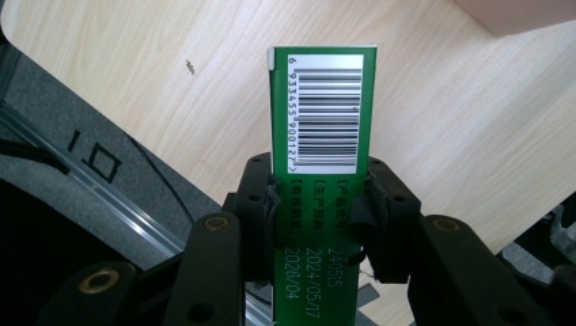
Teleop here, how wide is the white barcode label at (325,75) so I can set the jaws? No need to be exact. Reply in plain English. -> The width of the white barcode label at (325,75) is 21 mm.
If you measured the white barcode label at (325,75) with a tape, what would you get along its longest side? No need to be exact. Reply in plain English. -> From one end to the other, the white barcode label at (325,75) is roughly 35 mm.
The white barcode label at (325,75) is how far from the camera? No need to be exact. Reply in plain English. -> Looking through the camera, the white barcode label at (325,75) is about 83 mm away.
